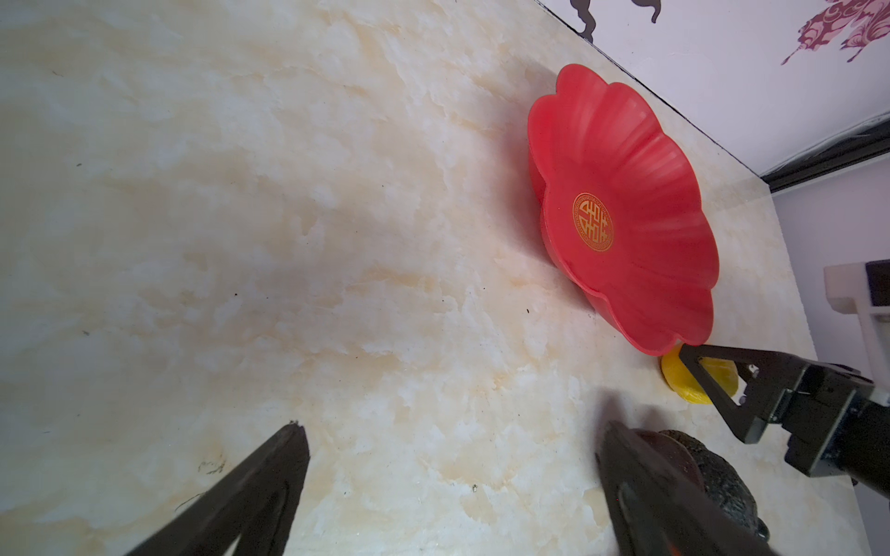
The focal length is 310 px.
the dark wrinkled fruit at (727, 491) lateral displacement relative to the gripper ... Right: 20.6 centimeters.
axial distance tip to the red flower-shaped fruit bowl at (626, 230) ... 25.5 centimeters.
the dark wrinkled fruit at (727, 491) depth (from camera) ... 23.0 centimeters.
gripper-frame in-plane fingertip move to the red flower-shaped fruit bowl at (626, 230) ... Right: 19.2 centimeters; down: 3.1 centimeters.
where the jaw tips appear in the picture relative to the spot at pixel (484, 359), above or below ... Below.
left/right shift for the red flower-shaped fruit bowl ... Right: 19.2 centimeters.
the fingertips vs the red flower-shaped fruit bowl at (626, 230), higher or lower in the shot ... Lower.
